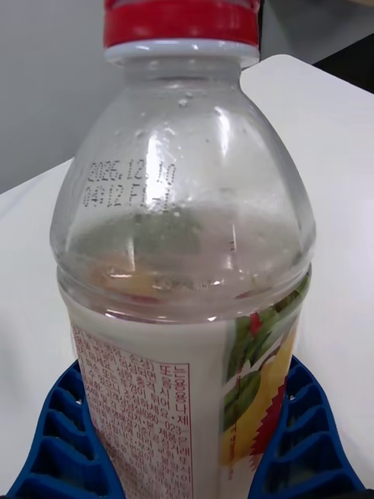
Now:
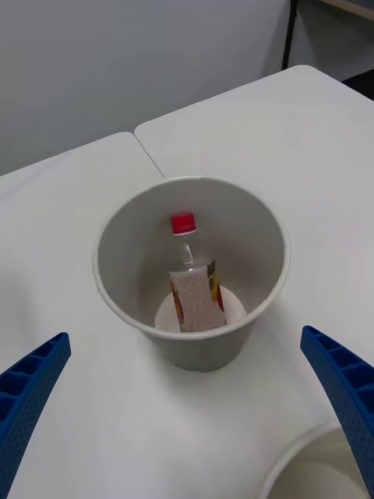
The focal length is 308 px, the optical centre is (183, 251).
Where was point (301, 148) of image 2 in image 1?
[288, 147]
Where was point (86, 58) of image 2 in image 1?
[48, 69]
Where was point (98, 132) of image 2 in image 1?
[72, 146]
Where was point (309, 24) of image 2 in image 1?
[278, 7]
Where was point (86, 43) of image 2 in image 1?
[46, 53]
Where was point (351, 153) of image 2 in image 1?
[342, 148]
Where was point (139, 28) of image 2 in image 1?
[101, 31]
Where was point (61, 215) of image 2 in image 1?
[38, 251]
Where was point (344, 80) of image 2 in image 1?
[318, 61]
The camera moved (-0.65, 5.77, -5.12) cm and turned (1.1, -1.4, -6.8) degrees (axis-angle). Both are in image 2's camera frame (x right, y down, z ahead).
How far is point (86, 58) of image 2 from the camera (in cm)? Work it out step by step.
In image 1: (48, 69)
Lens distortion: too large to triangulate
Depth by eye: about 116.4 cm
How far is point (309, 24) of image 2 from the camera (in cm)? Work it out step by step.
In image 1: (278, 7)
Lens distortion: too large to triangulate
Depth by eye: about 157.0 cm
